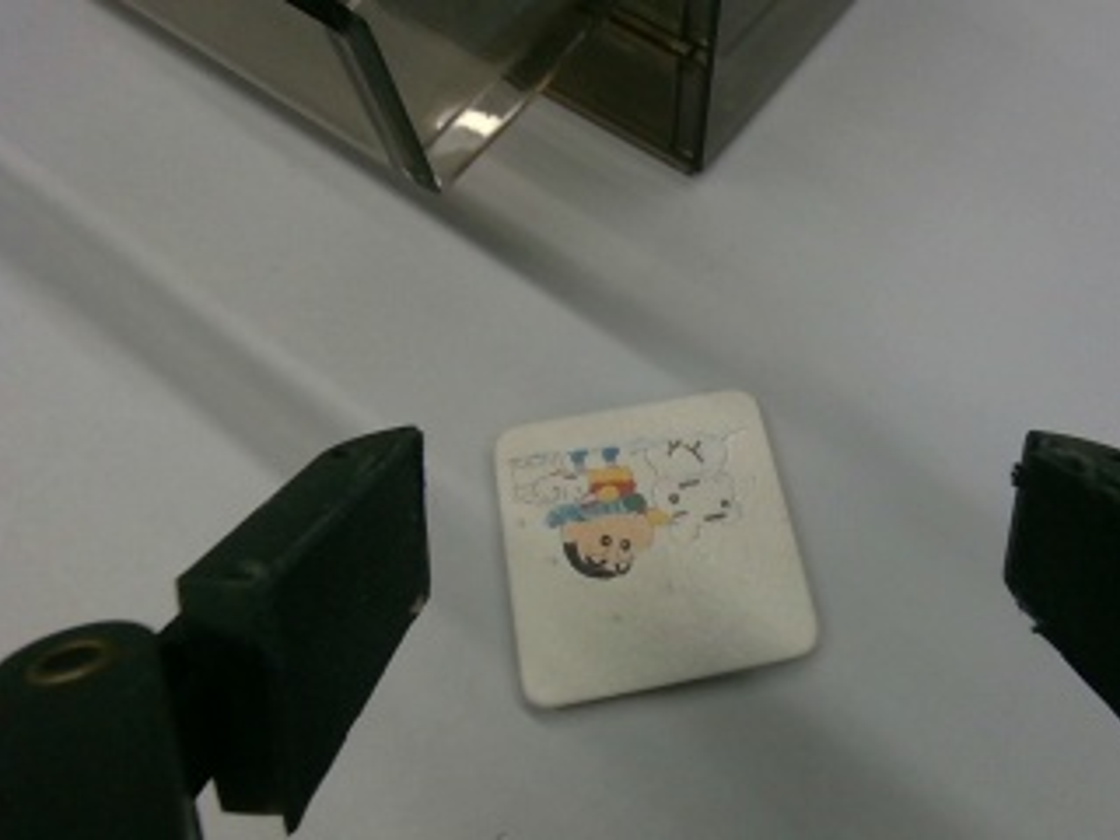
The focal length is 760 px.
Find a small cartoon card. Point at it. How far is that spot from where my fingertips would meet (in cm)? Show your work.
Where the fingertips would meet: at (709, 463), depth ≈ 11.2 cm
Small cartoon card: at (652, 554), depth ≈ 15.4 cm
Forward = object depth - fingertip depth = 15.4 - 11.2 = 4.2 cm
Right of the fingertips ≈ -0.8 cm
Down from the fingertips ≈ 2.1 cm
Straight-line distance = sqrt(forward^2 + right^2 + down^2) = sqrt(4.2^2 + (-0.8)^2 + 2.1^2) = 4.8 cm
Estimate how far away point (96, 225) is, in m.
0.187
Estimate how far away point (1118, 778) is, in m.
0.141
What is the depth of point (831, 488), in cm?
16.3
